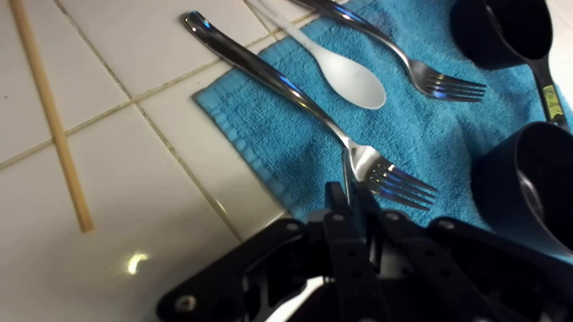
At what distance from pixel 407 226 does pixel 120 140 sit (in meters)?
0.161

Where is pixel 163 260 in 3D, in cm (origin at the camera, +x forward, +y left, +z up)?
(17.7, 6.8, -5.2)

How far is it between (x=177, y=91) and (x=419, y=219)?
0.183 m

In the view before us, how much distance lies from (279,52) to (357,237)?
0.168 meters

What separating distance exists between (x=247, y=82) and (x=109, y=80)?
84mm

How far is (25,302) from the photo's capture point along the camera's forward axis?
6.10 inches

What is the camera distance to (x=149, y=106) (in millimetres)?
200

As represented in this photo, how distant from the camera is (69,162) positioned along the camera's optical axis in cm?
17.8

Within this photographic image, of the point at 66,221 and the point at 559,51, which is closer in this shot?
the point at 66,221

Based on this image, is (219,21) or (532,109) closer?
(219,21)

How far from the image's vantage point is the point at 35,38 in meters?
0.192

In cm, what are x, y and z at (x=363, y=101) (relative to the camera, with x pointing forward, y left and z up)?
(23.7, -5.4, 4.5)

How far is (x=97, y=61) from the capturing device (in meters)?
0.199

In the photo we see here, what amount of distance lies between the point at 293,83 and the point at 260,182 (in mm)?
76

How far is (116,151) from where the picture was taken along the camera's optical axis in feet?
0.612

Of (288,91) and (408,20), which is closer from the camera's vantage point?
(288,91)

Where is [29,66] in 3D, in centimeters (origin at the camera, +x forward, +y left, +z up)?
(18.7, 14.7, 5.5)

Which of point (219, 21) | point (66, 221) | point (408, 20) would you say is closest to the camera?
point (66, 221)

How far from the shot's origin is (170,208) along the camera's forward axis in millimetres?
186

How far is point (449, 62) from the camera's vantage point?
28.3 centimetres

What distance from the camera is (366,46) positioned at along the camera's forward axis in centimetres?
25.8

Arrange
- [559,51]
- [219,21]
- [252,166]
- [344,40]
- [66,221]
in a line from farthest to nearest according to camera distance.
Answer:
[559,51]
[344,40]
[219,21]
[252,166]
[66,221]

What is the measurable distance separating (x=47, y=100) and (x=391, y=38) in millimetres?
245
